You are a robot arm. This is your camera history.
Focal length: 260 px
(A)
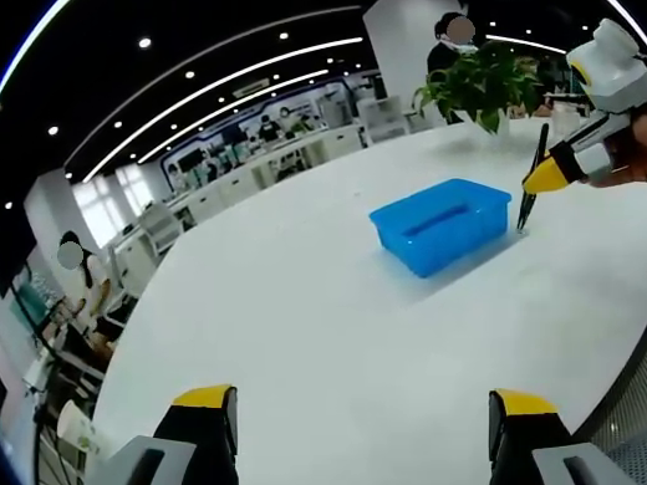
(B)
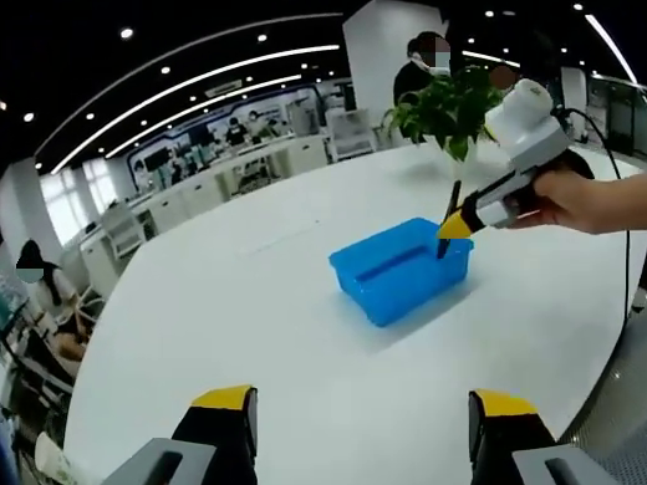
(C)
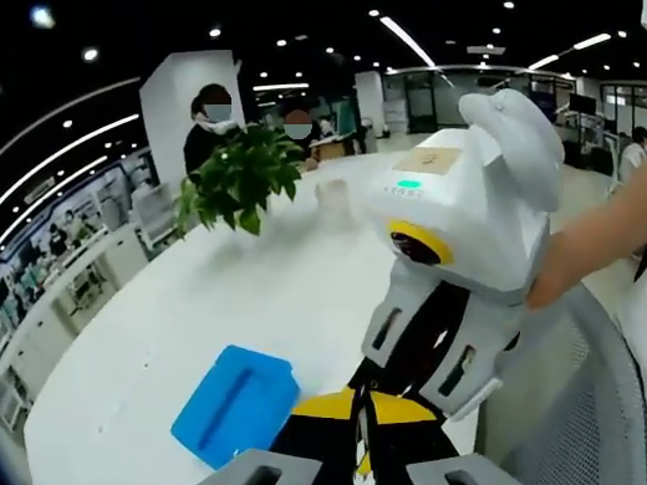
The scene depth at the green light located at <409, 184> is 8.5 centimeters.
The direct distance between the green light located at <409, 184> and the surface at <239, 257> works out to 70.6 centimeters.
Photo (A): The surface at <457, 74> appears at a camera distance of 55.2 centimeters.
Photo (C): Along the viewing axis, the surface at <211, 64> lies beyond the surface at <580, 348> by 247.8 centimeters.
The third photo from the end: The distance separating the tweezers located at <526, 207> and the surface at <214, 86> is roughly 499.3 centimeters.
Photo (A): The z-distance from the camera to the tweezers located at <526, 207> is 20.5 centimeters.
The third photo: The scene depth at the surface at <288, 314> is 46.6 centimeters.
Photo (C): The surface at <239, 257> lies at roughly 73.3 centimeters from the camera.
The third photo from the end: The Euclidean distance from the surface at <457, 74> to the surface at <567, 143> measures 57.9 centimeters.
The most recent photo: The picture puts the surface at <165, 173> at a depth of 286.9 centimeters.
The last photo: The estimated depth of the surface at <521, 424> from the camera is 16.3 centimeters.
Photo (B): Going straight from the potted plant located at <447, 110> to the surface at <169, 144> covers 538.0 centimeters.
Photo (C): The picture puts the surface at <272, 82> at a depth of 433.0 centimeters.
